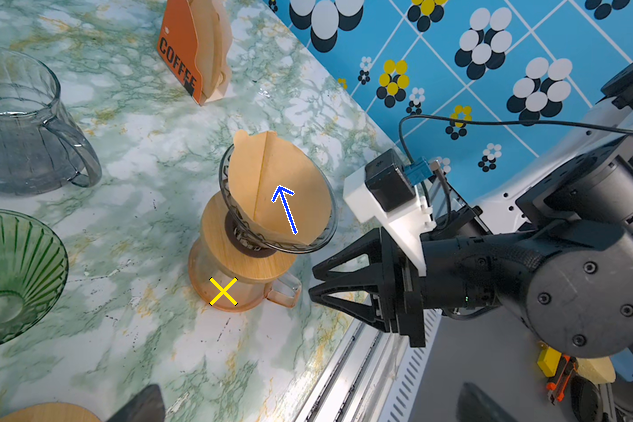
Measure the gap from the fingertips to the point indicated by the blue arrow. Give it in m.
0.215 m

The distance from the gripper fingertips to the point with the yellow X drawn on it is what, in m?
0.234 m

